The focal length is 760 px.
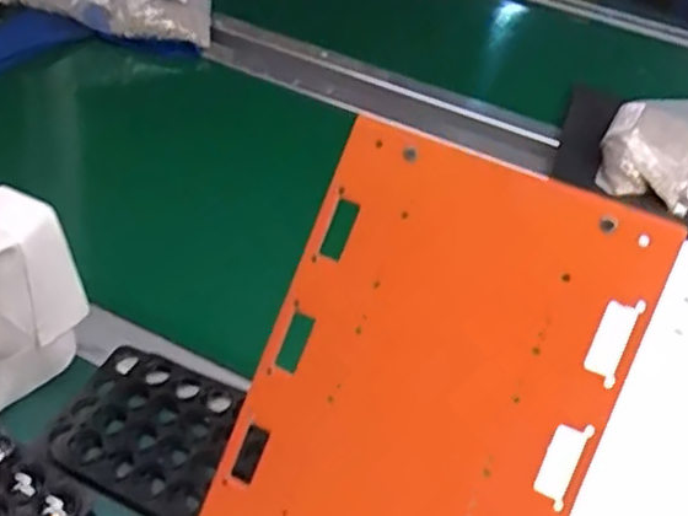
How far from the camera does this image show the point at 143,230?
1.206 m

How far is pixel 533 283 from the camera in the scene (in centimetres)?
35.3

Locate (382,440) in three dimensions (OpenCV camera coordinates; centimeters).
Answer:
(1.8, 8.7, 36.3)

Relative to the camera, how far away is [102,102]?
964 millimetres

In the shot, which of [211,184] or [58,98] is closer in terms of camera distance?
[58,98]

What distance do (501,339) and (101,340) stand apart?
302 mm

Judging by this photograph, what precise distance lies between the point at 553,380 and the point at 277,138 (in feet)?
2.675

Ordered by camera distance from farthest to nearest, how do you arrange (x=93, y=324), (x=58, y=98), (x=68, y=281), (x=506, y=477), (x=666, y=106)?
(x=58, y=98), (x=666, y=106), (x=93, y=324), (x=68, y=281), (x=506, y=477)

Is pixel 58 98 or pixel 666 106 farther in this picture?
pixel 58 98

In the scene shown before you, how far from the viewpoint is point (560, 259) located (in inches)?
13.79

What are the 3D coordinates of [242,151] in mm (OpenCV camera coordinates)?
(-149, -156, 1123)

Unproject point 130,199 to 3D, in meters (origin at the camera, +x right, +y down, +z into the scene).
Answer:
(-0.318, -0.087, 1.138)

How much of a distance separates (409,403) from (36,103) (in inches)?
28.98

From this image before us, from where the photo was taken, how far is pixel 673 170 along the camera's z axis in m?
0.754

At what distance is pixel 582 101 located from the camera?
0.867m

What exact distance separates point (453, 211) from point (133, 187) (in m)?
0.854

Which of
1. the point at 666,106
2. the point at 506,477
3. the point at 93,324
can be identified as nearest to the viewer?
the point at 506,477

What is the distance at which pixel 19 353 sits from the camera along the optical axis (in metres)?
0.460

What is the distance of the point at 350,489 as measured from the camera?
36.6cm

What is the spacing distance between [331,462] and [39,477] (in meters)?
0.164

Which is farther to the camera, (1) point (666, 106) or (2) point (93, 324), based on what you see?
(1) point (666, 106)

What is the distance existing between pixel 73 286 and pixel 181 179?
27.19 inches

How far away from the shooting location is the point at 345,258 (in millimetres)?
370
